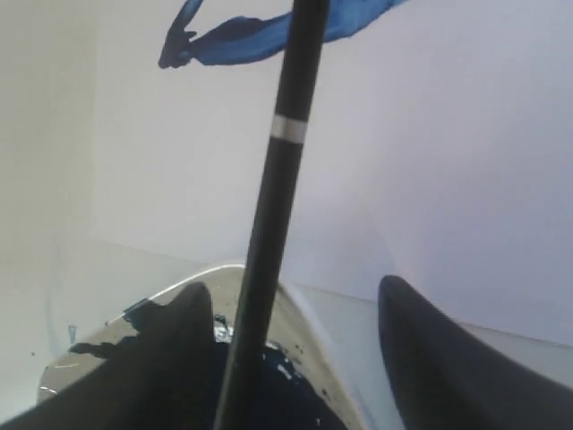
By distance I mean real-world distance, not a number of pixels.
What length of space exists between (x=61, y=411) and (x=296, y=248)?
11.5 cm

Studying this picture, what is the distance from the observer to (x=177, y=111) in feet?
0.75

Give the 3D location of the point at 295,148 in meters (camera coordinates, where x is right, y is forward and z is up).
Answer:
(0.003, 0.121, 0.013)

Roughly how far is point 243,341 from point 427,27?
0.11 meters

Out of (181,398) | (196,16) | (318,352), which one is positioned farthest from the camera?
(196,16)

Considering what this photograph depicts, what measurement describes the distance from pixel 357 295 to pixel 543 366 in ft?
0.19

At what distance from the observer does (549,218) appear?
11.5cm

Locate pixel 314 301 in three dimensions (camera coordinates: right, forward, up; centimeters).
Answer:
(1.1, 16.6, -4.0)

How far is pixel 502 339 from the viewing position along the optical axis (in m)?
0.12

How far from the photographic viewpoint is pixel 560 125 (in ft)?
0.37

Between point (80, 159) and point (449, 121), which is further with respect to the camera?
point (80, 159)

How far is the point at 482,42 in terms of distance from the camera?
4.97 inches

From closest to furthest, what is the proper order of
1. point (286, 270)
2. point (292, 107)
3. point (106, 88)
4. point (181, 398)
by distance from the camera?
1. point (181, 398)
2. point (292, 107)
3. point (286, 270)
4. point (106, 88)

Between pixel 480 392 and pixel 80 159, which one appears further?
pixel 80 159

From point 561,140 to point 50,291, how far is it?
13.64 inches

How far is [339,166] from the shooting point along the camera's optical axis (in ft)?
0.52

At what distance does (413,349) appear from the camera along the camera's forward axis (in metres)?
0.09

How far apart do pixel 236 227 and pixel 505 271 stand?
11.1cm

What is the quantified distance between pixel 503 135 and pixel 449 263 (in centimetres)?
4.0

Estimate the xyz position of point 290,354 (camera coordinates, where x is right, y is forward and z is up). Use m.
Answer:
(0.002, 0.159, -0.057)

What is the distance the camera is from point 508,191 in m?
0.12

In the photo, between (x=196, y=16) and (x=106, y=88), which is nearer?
(x=196, y=16)

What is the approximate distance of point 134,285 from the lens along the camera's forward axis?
255 millimetres
